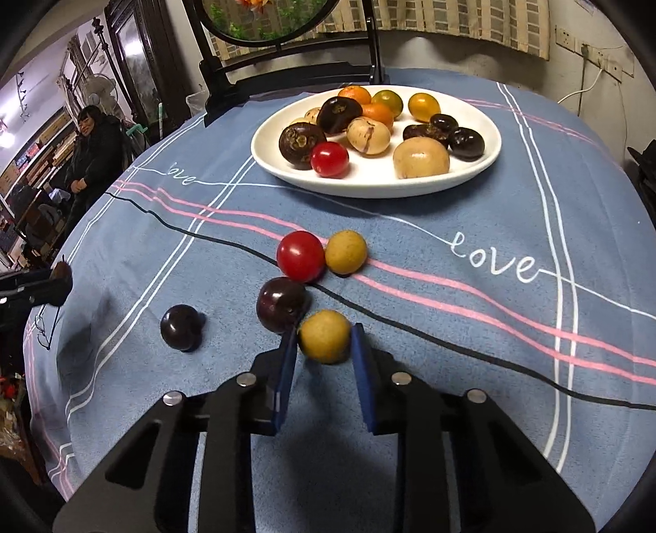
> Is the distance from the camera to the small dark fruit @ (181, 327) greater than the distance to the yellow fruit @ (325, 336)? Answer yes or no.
yes
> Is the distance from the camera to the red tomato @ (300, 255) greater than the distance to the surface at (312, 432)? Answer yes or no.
yes
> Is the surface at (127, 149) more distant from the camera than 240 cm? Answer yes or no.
no
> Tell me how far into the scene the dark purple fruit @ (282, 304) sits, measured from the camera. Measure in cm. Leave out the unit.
13.3
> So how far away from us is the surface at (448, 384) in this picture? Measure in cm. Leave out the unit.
10.5
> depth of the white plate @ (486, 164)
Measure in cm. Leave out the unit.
14.5
